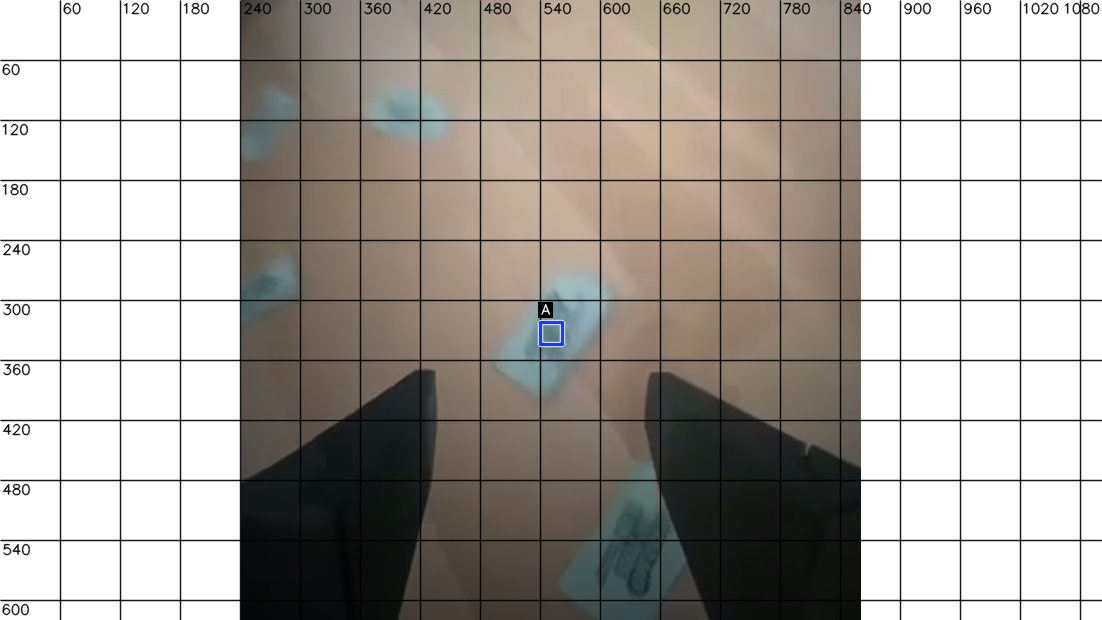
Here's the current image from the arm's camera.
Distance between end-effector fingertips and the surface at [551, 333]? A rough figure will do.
14 centimetres
